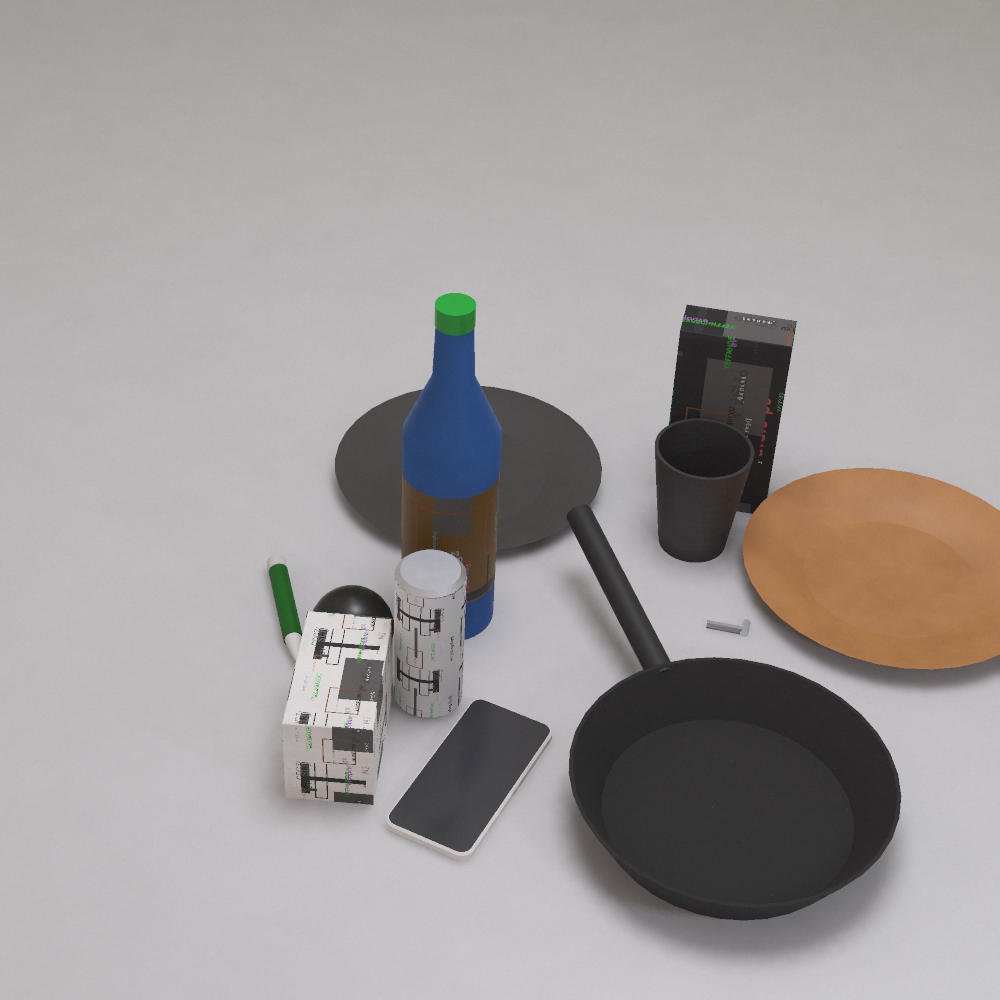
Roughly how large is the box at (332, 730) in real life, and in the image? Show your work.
Real span ≈ 14.0 cm
Edge pixels: (321, 800), (352, 615)
Span in the image = √((352 − 321)² + (800 − 615)²) = 188 px
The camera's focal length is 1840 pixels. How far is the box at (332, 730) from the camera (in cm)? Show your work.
Depth = focal length × real span / span in the image = 1840 × 14.0 / 188 = 137.0 cm
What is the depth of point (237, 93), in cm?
220.5
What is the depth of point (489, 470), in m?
1.397
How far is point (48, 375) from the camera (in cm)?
175.2
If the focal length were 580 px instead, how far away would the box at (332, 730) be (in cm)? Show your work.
Depth = focal length × real span / span in the image = 580 × 14.0 / 188 = 43.2 cm
